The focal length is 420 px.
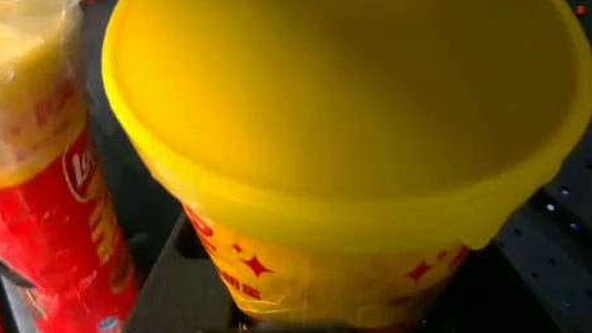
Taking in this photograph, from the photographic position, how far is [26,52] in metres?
0.108

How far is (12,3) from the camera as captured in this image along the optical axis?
0.117 metres

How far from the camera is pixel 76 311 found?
19.0cm

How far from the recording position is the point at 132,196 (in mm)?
322

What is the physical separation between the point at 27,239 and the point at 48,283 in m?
0.032

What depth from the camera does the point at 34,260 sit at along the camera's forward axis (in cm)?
15.7

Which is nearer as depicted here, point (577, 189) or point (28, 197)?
point (28, 197)

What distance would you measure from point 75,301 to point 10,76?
0.117 meters

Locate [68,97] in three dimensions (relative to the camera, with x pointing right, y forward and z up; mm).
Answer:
(-70, 126, 21)

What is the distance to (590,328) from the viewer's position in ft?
0.900

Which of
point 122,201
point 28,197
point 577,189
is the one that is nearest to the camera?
point 28,197

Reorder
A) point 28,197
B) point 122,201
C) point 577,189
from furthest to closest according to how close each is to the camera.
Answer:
1. point 122,201
2. point 577,189
3. point 28,197

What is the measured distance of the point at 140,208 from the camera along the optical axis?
1.040 feet

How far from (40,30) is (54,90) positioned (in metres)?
0.017

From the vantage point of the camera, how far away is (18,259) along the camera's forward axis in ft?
0.507

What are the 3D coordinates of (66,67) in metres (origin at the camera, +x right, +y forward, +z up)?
(-0.068, 0.120, 0.029)

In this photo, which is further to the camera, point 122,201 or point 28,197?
point 122,201

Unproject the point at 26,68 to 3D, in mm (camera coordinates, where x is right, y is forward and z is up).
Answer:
(-72, 109, 26)

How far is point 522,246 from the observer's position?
0.291 m

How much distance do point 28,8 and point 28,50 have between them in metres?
0.018

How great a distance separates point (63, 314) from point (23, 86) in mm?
122

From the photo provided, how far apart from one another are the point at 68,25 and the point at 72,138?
38 mm
